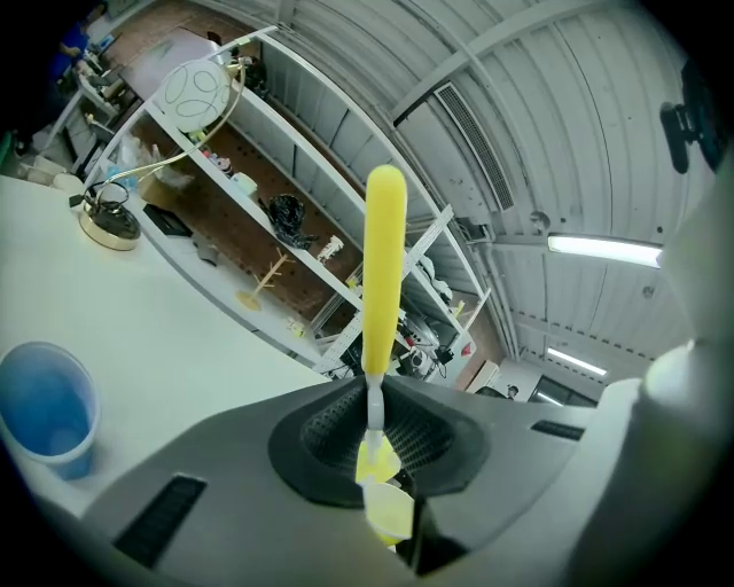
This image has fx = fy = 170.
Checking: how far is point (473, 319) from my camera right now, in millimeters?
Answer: About 1561 mm from the camera.
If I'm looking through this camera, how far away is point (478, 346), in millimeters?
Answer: Maybe 3007 mm.
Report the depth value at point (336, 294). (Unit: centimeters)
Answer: I'd say 157 cm.
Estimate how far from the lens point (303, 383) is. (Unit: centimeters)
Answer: Depth: 38 cm.
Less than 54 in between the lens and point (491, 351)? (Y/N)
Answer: N
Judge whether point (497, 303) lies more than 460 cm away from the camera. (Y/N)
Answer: N
